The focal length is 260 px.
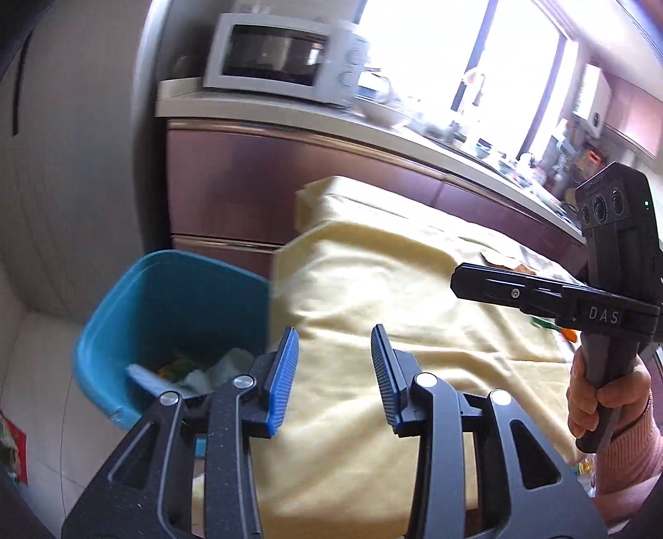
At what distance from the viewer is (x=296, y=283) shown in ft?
0.73

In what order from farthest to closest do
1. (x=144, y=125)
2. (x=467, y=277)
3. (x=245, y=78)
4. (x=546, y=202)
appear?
(x=546, y=202) > (x=245, y=78) > (x=144, y=125) > (x=467, y=277)

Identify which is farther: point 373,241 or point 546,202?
point 546,202

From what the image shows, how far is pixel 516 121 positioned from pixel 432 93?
0.73 m

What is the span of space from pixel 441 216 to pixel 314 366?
0.38 metres

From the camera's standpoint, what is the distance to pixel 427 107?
951 mm

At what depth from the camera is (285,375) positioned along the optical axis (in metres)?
0.09

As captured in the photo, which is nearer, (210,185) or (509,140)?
(210,185)

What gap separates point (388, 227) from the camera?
325 millimetres

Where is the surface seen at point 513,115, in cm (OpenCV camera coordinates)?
(118.1, -101.1, 114.4)

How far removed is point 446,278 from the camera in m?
0.28

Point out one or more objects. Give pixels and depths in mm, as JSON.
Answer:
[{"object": "wrinkled pale-yellow cloth", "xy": [393, 291], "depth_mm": 237}, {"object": "yellow cloth", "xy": [372, 291], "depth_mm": 228}]

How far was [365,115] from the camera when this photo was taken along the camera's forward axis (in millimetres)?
648

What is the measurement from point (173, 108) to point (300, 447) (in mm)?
615

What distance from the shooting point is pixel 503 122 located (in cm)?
118.6

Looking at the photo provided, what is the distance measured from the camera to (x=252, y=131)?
0.48 metres

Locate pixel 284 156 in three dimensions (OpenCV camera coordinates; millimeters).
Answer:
(-112, -251, 532)

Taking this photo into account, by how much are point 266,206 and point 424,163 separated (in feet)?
1.40
